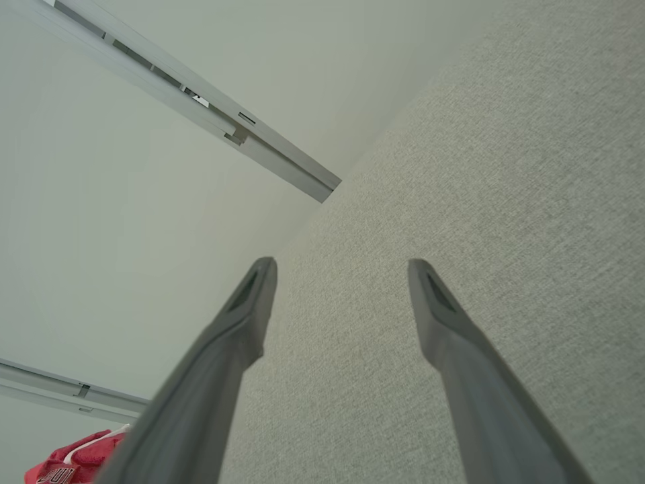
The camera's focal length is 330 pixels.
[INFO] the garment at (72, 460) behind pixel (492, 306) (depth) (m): 0.283
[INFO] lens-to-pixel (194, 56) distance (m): 0.588
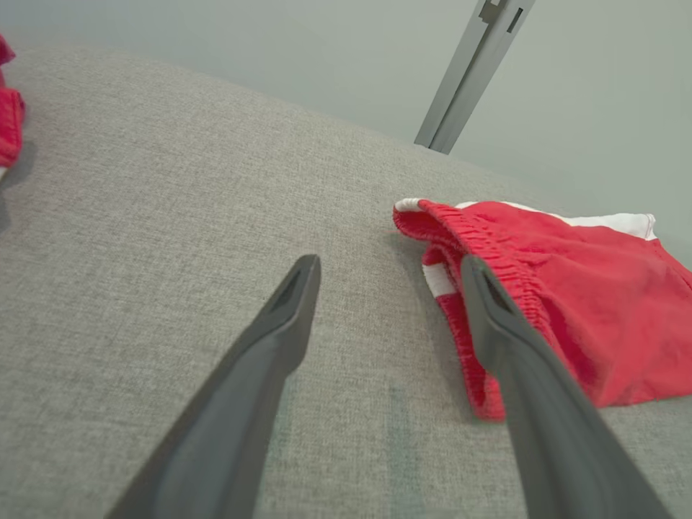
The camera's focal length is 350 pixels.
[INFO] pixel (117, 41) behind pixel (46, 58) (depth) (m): 0.280
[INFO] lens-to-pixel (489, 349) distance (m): 0.082
